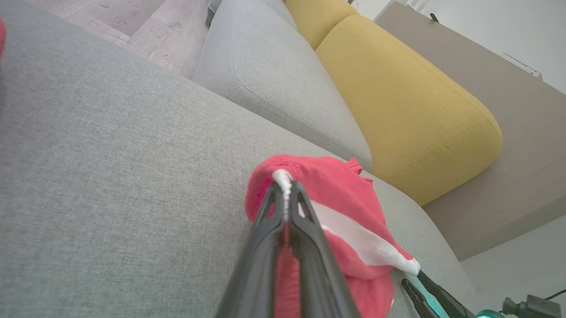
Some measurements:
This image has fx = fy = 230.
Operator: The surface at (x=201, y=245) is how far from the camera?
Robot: 162 mm.
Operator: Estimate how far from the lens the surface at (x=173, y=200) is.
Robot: 172 mm.
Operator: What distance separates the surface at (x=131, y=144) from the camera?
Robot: 181 mm.
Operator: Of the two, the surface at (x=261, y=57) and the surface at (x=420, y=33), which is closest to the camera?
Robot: The surface at (x=261, y=57).
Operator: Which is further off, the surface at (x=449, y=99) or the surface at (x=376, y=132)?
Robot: The surface at (x=376, y=132).
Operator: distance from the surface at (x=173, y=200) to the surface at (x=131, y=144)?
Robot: 58 mm.
